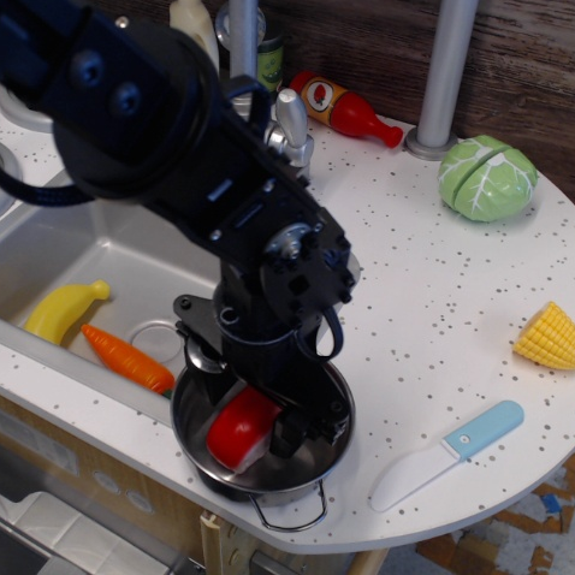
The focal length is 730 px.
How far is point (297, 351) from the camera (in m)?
0.351
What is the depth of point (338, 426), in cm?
34.9
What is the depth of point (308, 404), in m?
0.336
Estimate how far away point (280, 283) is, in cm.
26.3
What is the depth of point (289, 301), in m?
0.277
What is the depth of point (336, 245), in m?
0.288
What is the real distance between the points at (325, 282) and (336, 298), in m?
0.019
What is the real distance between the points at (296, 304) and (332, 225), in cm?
3.7
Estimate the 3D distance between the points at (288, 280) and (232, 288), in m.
0.039
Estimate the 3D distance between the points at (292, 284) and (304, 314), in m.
0.015
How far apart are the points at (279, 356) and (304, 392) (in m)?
0.023
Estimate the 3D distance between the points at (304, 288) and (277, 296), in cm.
1.4
